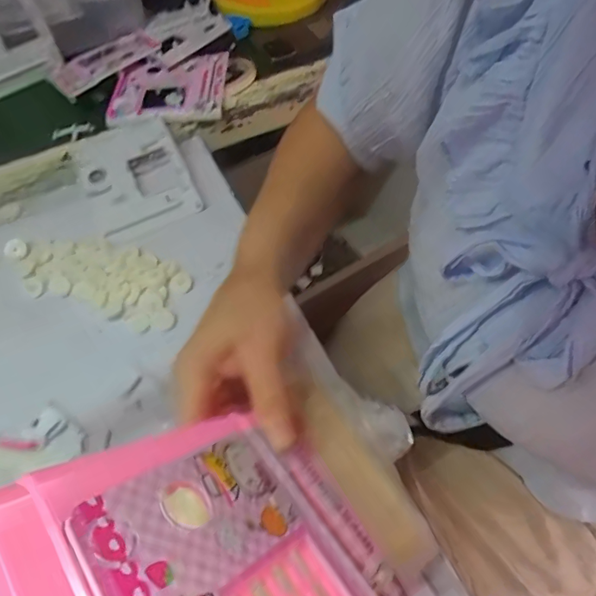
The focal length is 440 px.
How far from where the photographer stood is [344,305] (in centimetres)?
73.3

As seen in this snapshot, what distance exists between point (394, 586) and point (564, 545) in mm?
241

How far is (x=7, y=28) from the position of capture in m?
0.557

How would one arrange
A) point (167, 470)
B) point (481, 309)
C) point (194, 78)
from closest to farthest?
1. point (167, 470)
2. point (481, 309)
3. point (194, 78)

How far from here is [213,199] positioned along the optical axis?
48.8cm

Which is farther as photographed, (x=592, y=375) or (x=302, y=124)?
(x=302, y=124)

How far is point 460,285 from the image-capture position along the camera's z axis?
286mm

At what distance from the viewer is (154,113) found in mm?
528

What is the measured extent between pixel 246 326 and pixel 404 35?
0.203m

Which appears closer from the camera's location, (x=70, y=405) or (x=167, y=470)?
(x=167, y=470)

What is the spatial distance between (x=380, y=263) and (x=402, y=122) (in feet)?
1.490

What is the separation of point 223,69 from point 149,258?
0.292m

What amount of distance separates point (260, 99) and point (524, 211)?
1.379 ft

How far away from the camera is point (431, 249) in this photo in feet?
1.006

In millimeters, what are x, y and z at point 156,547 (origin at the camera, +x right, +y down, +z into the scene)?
(-50, 88, 153)

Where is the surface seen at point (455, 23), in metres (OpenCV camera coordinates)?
(0.086, -0.151, 0.239)

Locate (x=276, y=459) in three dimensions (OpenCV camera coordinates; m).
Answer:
(-0.012, 0.088, 0.237)

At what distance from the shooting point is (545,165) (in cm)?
21.0

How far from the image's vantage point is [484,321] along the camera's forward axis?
0.897 ft

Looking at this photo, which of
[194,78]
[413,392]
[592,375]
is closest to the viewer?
[592,375]

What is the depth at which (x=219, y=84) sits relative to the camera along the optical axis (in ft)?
1.804

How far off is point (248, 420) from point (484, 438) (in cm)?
22.8

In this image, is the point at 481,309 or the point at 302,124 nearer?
the point at 481,309
